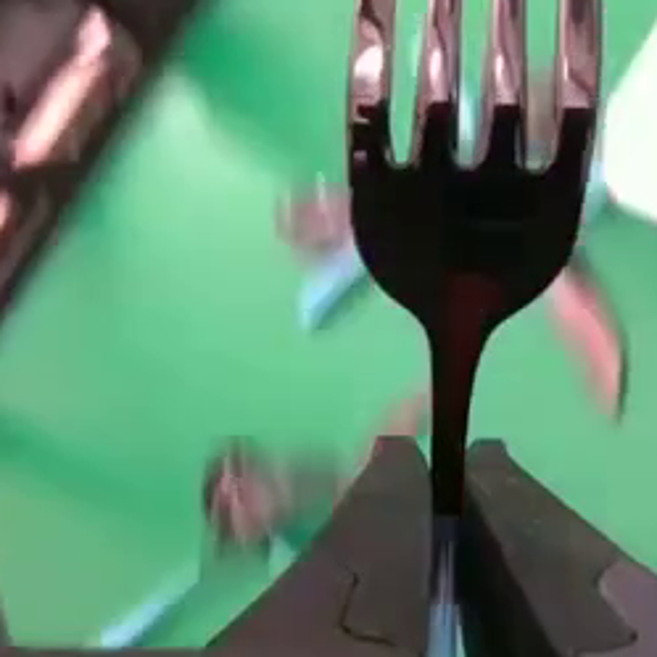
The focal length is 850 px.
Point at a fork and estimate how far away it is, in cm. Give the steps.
Position in the image: (468, 222)
Edge pixels: (349, 182), (587, 182)
Size in pixels = 587 - 349 = 238 px
Actual size ≈ 2.5 cm
Depth = focal length * actual size / size in pixels = 850 * 2.5 / 238 = 8.9 cm
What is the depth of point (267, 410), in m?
0.408
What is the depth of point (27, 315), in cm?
63.0
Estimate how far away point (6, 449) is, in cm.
57.3
